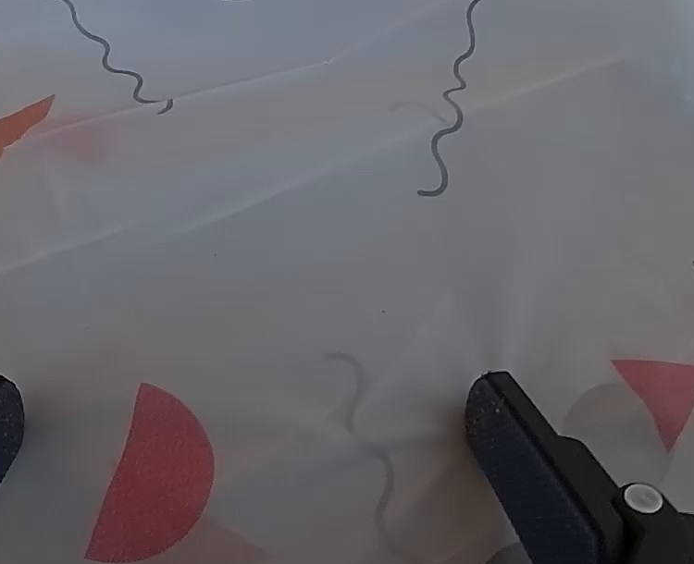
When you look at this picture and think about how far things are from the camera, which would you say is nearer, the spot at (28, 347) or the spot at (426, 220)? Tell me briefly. The spot at (28, 347) is nearer.
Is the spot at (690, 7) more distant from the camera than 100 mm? Yes
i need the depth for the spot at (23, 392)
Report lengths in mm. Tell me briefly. It's roughly 107 mm from the lens.
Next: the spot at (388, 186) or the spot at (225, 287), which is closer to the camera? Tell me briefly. It looks like the spot at (225, 287) is nearer.
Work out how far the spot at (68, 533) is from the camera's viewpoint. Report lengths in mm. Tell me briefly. 94 mm from the camera.
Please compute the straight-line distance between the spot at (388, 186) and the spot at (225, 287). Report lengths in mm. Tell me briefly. ~51 mm
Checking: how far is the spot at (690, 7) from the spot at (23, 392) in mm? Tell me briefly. It's about 247 mm.
